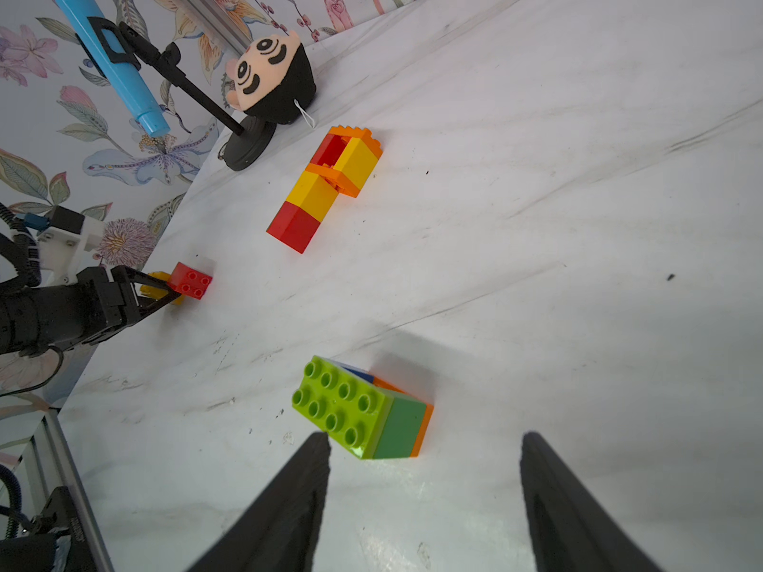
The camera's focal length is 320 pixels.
- Along the line the hand is pointing, how far ahead of the fingertips does the yellow brick @ (314, 195) lie? Give it in cm.
- 27.8 cm
- What's the vertical misalignment between the gripper heading and the yellow brick @ (314, 195), seen in the wrist cam? Give it in cm.
- Up 0.5 cm
- By how much, and which way, is the green brick @ (407, 412) off to the side of the gripper? Give it in cm.
- Left 1.1 cm
- How far forward must the end effector still travel before its fingertips draw level with the green brick @ (407, 412)? Give it in cm.
- 7.3 cm
